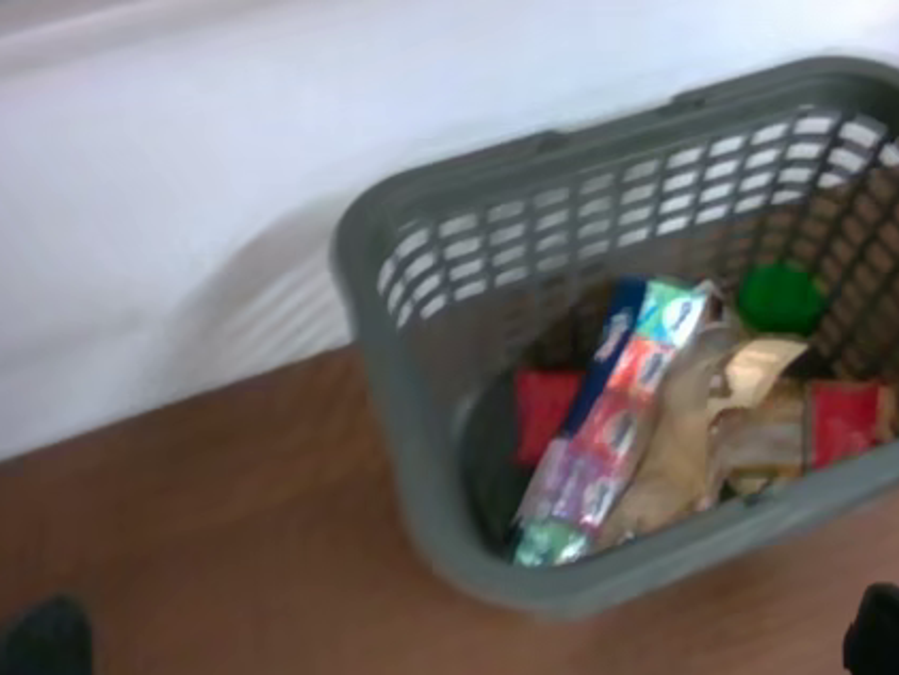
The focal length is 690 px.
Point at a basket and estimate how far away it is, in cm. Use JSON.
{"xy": [544, 145], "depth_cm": 48.3}
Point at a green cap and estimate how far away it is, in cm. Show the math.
Location: (778, 294)
Edges: (737, 292), (824, 303)
Apparent span = sqrt((824 - 737)^2 + (303 - 292)^2) = 88 px
Real span: about 7.4 cm
Depth = focal length * real span / apparent span = 690 * 7.4 / 88 = 58.0 cm
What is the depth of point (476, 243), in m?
0.530
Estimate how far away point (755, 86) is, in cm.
50.2
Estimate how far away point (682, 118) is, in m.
0.500
